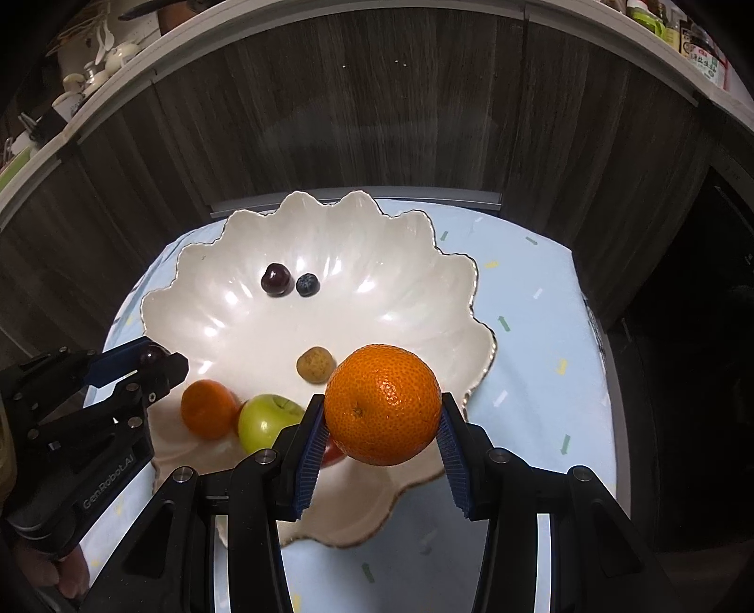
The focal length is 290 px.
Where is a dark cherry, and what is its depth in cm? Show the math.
Position in the image: (276, 279)
Edges: (269, 295), (284, 265)
Apparent size = √((284 − 269)² + (295 − 265)²) = 34 px
True size ≈ 3.1 cm
Depth = focal length × true size / apparent size = 290 × 3.1 / 34 = 26.4 cm
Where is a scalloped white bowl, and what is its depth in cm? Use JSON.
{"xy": [391, 288], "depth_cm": 24.6}
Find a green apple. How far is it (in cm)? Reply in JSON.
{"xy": [265, 413], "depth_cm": 16.1}
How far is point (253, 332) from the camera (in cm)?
25.1
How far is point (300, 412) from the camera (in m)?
0.175
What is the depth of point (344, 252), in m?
0.261
